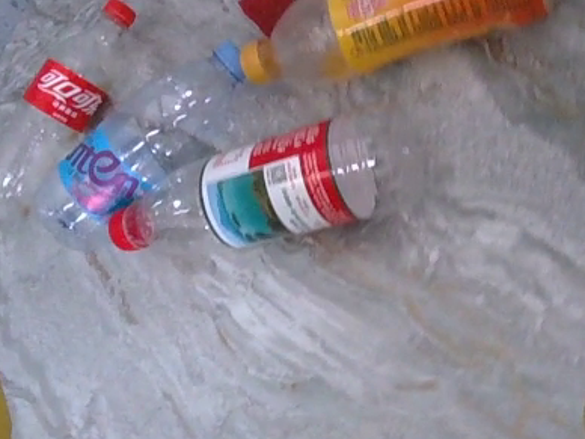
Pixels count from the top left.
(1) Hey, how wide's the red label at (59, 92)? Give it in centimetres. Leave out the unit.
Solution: 4.3
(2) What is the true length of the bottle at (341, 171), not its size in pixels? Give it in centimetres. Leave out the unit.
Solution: 22.4
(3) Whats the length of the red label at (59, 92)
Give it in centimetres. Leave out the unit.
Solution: 6.1
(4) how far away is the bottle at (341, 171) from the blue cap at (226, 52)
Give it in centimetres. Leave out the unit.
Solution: 15.8
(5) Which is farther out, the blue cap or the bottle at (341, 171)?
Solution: blue cap
